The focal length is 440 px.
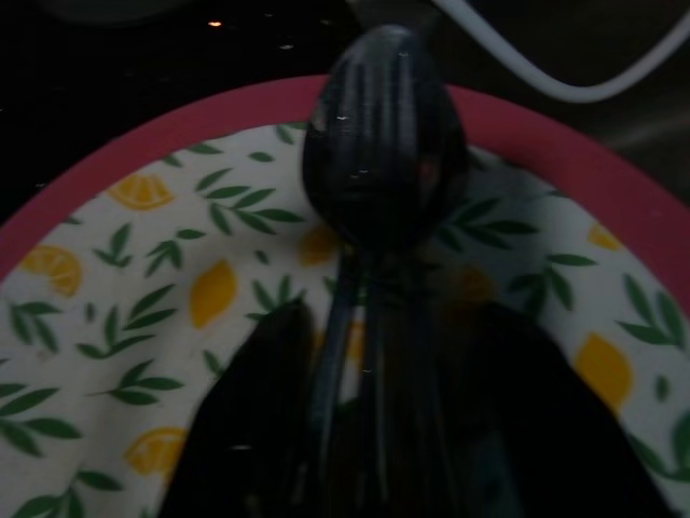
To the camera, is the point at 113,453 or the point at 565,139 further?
the point at 565,139

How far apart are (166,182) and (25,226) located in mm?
42

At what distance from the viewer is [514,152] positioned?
0.431ft

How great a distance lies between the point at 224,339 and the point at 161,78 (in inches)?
4.93

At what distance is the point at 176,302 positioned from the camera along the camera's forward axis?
0.126 m

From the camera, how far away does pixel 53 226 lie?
0.131 m

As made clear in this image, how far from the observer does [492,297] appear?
120 millimetres

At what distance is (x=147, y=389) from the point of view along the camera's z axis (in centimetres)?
11.6

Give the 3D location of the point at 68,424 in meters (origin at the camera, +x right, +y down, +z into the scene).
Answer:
(-0.073, 0.043, 0.112)

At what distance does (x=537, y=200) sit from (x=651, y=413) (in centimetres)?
6.0

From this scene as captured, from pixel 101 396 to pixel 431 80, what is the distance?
4.60 inches

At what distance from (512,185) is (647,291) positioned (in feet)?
0.146

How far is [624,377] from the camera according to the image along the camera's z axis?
10.8 cm

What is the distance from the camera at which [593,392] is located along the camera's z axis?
0.076 metres

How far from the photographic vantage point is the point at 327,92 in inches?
4.40

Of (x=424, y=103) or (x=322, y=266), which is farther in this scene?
(x=322, y=266)

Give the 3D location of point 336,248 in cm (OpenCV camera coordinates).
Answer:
(-0.4, -0.2, 12.8)

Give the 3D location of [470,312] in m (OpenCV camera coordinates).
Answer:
(0.030, 0.014, 0.114)

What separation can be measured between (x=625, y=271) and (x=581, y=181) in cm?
2.8

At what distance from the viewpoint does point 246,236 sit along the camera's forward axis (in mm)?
132
